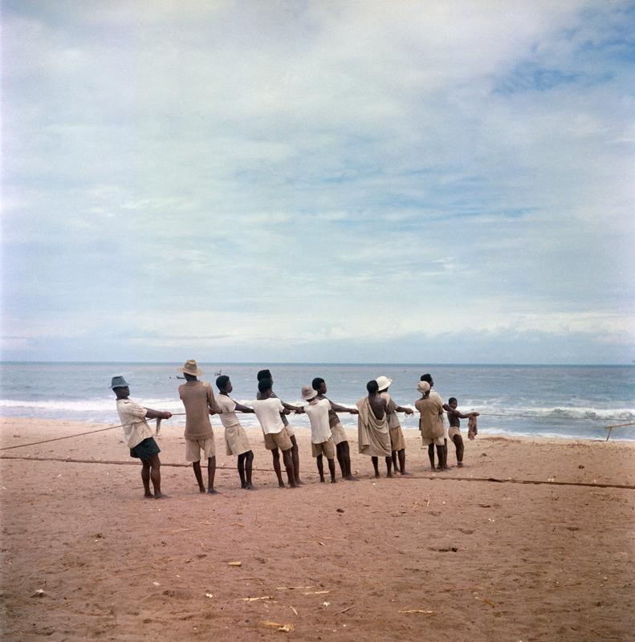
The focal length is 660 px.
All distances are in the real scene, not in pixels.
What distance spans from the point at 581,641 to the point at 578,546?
7.17 feet

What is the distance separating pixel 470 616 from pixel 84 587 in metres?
3.01

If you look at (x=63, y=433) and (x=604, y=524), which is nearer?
(x=604, y=524)

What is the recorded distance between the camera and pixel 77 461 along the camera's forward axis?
1205cm

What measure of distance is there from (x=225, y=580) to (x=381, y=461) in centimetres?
801

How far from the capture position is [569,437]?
19.2 meters

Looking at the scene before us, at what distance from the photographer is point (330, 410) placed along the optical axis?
9.98 meters

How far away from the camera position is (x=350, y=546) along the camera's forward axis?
20.7 ft

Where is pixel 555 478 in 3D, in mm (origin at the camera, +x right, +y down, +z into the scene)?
(3661, 2430, 10094)

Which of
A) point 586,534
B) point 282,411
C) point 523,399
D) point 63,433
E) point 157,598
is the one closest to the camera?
point 157,598

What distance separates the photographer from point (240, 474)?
948 centimetres

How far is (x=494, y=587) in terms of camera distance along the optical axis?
522 centimetres

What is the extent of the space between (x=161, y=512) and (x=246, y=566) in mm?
2379

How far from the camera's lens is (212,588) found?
5207 millimetres

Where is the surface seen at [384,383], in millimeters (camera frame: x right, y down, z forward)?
(1038, 982, 10211)

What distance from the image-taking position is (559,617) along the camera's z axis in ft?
15.3

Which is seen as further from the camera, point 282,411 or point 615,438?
point 615,438

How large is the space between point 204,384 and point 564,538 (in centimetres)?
487

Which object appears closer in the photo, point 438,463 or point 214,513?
point 214,513

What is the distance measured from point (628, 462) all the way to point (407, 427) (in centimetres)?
1051

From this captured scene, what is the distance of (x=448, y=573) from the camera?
5.56 metres

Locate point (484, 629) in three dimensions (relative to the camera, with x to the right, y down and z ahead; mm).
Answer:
(1141, 2109, 4477)

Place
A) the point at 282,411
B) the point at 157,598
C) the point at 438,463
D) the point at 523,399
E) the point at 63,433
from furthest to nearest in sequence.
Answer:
the point at 523,399, the point at 63,433, the point at 438,463, the point at 282,411, the point at 157,598
